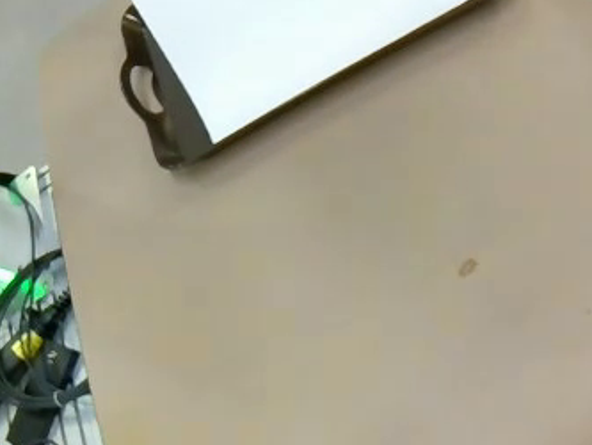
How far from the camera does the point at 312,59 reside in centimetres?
62.9

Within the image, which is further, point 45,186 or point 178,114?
point 45,186

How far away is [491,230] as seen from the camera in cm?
48.9

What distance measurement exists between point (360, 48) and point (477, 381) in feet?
1.100

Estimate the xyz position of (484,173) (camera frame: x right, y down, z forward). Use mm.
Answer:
(154, -42, 511)

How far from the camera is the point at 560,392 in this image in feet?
1.367

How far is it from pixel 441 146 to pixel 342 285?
146 mm

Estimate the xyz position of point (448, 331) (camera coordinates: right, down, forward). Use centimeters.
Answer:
(11.5, 8.1, 46.9)

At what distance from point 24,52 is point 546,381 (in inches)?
101.94

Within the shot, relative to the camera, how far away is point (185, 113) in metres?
0.669

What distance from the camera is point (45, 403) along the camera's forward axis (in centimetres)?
72.7

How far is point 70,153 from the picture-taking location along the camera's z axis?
72.9 centimetres

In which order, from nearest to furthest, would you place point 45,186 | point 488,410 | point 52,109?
point 488,410 → point 52,109 → point 45,186

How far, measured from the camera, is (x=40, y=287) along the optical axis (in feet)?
2.797

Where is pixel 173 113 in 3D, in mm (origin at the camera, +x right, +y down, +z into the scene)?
(-130, -119, 675)

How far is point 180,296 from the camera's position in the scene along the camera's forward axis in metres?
0.579

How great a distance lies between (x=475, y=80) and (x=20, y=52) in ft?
7.959

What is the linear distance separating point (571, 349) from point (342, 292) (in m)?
0.187

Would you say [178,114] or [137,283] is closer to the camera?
[137,283]

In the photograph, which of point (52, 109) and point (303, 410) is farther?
point (52, 109)

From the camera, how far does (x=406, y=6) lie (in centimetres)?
61.1

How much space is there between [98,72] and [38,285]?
312 mm

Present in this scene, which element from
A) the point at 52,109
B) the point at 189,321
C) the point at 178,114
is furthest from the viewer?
the point at 52,109
